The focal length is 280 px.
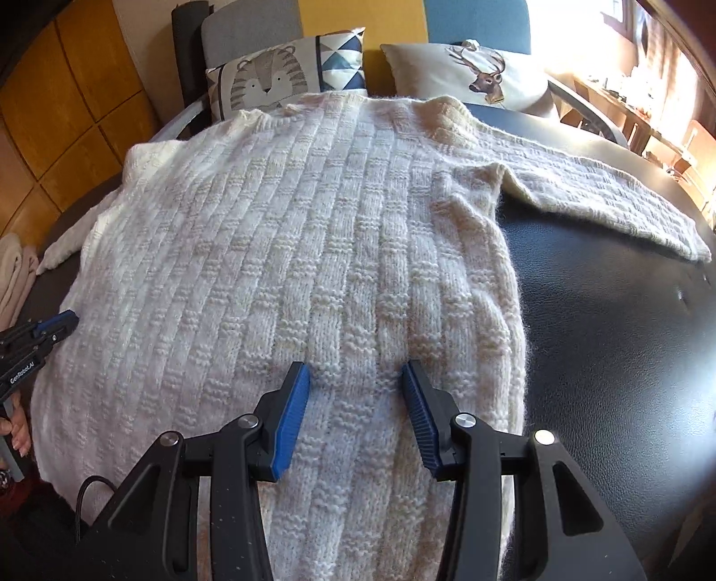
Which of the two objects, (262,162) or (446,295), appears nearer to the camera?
(446,295)

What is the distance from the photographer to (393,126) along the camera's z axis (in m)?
0.245

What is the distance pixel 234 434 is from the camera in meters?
0.075

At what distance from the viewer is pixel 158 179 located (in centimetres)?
25.9

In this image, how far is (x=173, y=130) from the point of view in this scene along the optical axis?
0.570 m

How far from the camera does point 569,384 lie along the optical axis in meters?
0.115

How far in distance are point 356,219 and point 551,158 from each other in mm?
250

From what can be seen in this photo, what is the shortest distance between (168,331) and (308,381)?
4.11 inches

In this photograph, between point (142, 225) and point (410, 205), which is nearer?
point (410, 205)

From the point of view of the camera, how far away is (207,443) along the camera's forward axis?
0.073 meters

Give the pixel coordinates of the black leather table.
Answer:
(627, 357)

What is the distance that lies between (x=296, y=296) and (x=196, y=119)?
986 mm

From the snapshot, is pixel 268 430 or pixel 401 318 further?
pixel 401 318

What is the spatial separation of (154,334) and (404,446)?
16.9 centimetres

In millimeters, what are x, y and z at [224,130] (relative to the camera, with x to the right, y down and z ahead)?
(-175, -229, 295)

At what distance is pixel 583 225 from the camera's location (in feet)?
0.565

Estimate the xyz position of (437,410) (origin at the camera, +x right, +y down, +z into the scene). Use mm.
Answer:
(30, 40, 89)

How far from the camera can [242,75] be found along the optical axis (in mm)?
579
